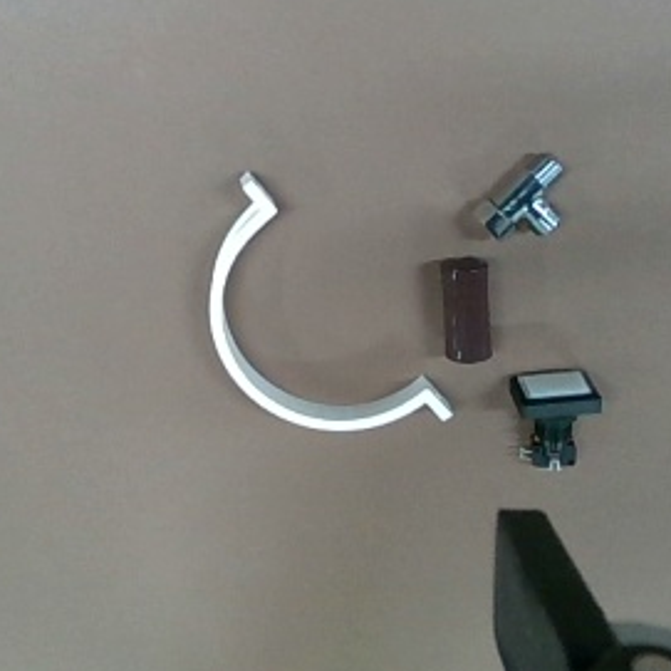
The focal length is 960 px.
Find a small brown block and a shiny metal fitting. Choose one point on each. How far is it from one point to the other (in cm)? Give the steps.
Small brown block: at (464, 305), depth ~ 59.2 cm
Shiny metal fitting: at (536, 199), depth ~ 58.1 cm
Gap across the image ~ 7.8 cm
Depth gap = 59.2 - 58.1 = 1.1 cm
Distance = sqrt(gap across the image**2 + depth gap**2) = sqrt(7.8**2 + 1.1**2) = 7.9 cm
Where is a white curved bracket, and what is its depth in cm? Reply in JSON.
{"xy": [236, 362], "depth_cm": 60.1}
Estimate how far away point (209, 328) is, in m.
0.62
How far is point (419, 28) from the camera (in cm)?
57.8
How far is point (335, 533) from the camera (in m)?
0.65
